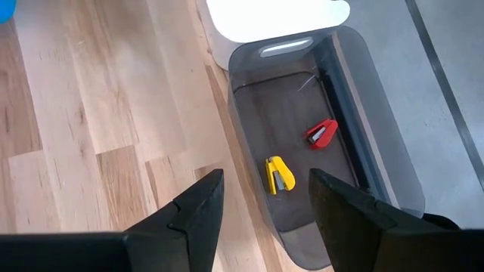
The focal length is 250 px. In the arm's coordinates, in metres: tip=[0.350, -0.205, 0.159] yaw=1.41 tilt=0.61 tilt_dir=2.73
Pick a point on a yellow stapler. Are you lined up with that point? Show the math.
Yellow stapler: pixel (281, 178)
Spot straight below the gripper: (230, 186)
Gap right in the picture ≈ 0.051 m
Gap up in the picture ≈ 0.008 m
Picture right, in the arm's axes = (cos(yaw), sin(yaw)) = (cos(1.41), sin(1.41)) = (0.160, 0.987)
Picture up, in the arm's axes = (-sin(yaw), cos(yaw)) = (-0.987, 0.160)
Move = gap right * picture right + gap up * picture up = 0.051 * (0.160, 0.987) + 0.008 * (-0.987, 0.160) = (0.000, 0.052) m
Goal = tip + move = (0.350, -0.205) + (0.000, 0.052) = (0.350, -0.153) m
Distance to move = sqrt(0.000^2 + 0.052^2) = 0.052 m
Lined up (within 0.02 m)? 0.052 >= 0.02, so no
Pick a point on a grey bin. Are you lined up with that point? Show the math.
Grey bin: pixel (308, 82)
Spot straight below the gripper: (230, 186)
Gap right in the picture ≈ 0.093 m
Gap up in the picture ≈ 0.127 m
Picture right, in the arm's axes = (cos(yaw), sin(yaw)) = (cos(1.41), sin(1.41)) = (0.160, 0.987)
Picture up, in the arm's axes = (-sin(yaw), cos(yaw)) = (-0.987, 0.160)
Move = gap right * picture right + gap up * picture up = 0.093 * (0.160, 0.987) + 0.127 * (-0.987, 0.160) = (-0.110, 0.112) m
Goal = tip + move = (0.350, -0.205) + (-0.110, 0.112) = (0.240, -0.093) m
Distance to move = sqrt((-0.110)^2 + 0.112^2) = 0.157 m
Lined up (within 0.02 m)? 0.157 >= 0.02, so no
